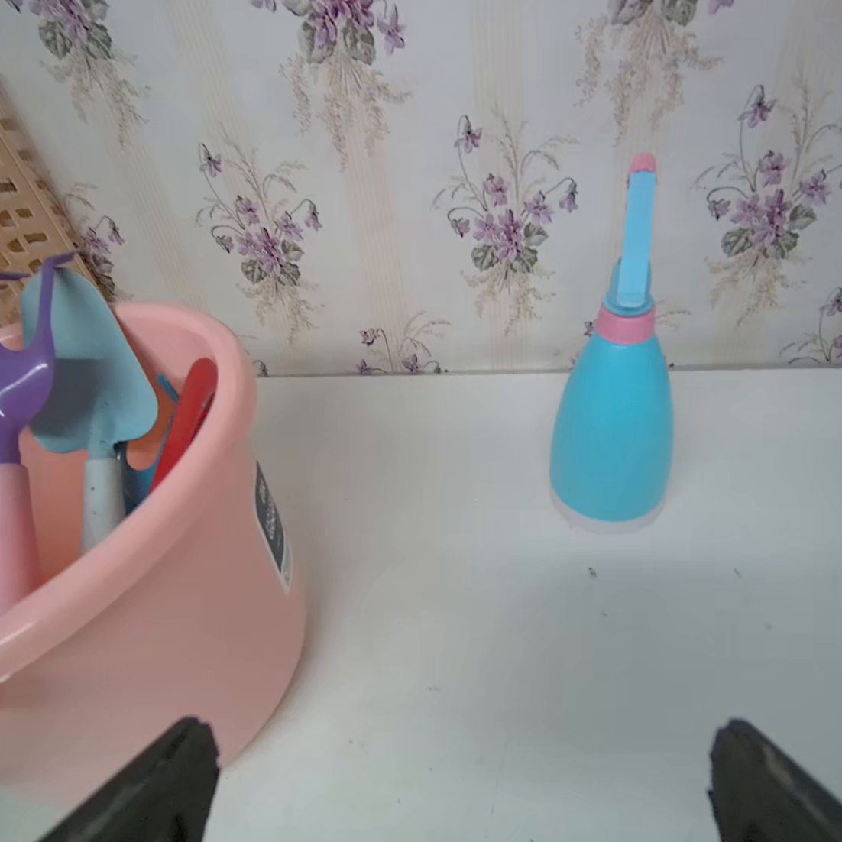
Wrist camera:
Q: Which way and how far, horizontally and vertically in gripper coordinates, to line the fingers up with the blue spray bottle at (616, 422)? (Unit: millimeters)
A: 100 to the right / 39 down
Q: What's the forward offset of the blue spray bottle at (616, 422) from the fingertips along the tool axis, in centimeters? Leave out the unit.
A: 23.2
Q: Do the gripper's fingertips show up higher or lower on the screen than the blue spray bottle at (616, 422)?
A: lower
